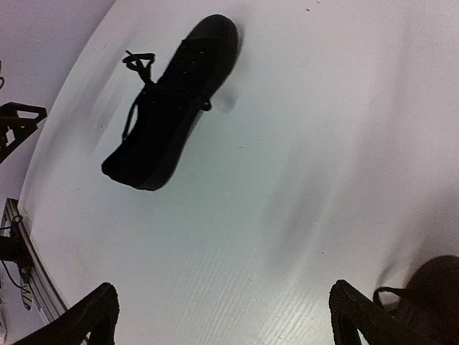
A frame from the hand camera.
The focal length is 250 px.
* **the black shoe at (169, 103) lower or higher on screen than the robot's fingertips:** Higher.
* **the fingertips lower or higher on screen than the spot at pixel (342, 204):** Lower.
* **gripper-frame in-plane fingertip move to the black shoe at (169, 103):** Left: 2.4 inches and up: 1.6 inches.
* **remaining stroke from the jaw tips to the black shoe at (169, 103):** 8.0 inches.
